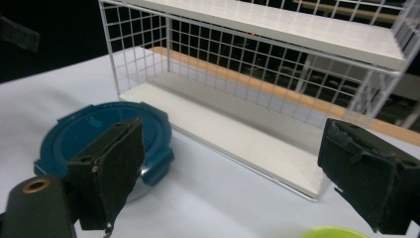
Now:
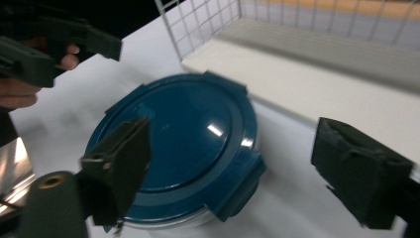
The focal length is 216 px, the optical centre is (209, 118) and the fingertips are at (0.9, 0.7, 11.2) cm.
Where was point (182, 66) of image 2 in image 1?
[119, 99]
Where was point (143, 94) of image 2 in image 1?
[93, 111]
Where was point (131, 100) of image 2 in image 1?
[82, 114]
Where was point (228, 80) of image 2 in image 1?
[157, 109]
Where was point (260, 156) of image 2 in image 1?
[171, 151]
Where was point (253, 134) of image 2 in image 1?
[168, 140]
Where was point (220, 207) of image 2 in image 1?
[145, 175]
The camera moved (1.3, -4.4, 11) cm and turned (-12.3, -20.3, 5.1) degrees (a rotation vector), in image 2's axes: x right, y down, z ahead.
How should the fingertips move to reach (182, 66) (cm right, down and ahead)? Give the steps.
Match in image 1: (119, 99)
Lens distortion: small
Without the rotation = (119, 99) rotated by (12.3, 20.3, -5.1) degrees = (195, 58)
Shift in x = 195 - 182 = 13 px
Pixels from centre = 195 - 209 = -14 px
Depth = (focal length × move right - pixels from centre × move ahead) / shift = (216 × 1.3 - (-14) × 11) / 13 = (280.8 - (-154)) / 13 = 434.8 / 13 = 33.4 cm
Right of the camera = (x - centre x) × depth / focal length = (182 - 209) × 33.4 / 216 = -4.2 cm
Down from the camera = (y - centre y) × depth / focal length = (66 - 118) × 33.4 / 216 = -8.0 cm
Offset = (right, down, depth) - fingertips = (-4.2, -8.0, 33.4) - (0.9, 0.7, 11.2) = (-5.1, -8.7, 22.2) cm
Between the fingers? no
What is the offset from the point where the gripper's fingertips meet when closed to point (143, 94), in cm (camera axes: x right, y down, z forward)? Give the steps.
Match in image 1: (93, 111)
Lens distortion: small
Without the rotation = (93, 111) rotated by (12.3, 20.3, -5.1) degrees = (175, 73)
Shift in x = 175 - 143 = 32 px
Pixels from centre = 175 - 209 = -34 px
Depth = (focal length × move right - pixels from centre × move ahead) / shift = (216 × 1.3 - (-34) × 11) / 32 = (280.8 - (-374)) / 32 = 654.8 / 32 = 20.5 cm
Right of the camera = (x - centre x) × depth / focal length = (143 - 209) × 20.5 / 216 = -6.3 cm
Down from the camera = (y - centre y) × depth / focal length = (94 - 118) × 20.5 / 216 = -2.3 cm
Offset = (right, down, depth) - fingertips = (-6.3, -2.3, 20.5) - (0.9, 0.7, 11.2) = (-7.2, -3.0, 9.3) cm
Between the fingers? no
